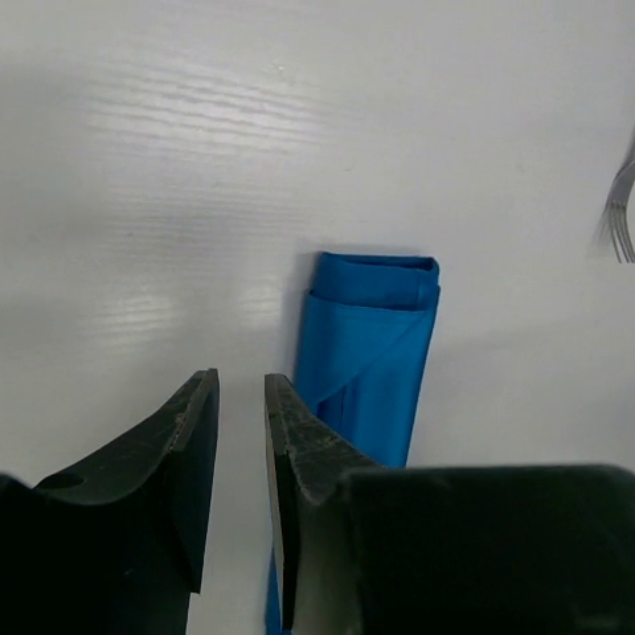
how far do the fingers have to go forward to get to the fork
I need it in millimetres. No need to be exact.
203 millimeters

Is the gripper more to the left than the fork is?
Yep

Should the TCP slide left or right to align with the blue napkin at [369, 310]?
Right

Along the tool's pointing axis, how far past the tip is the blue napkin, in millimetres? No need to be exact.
78 millimeters

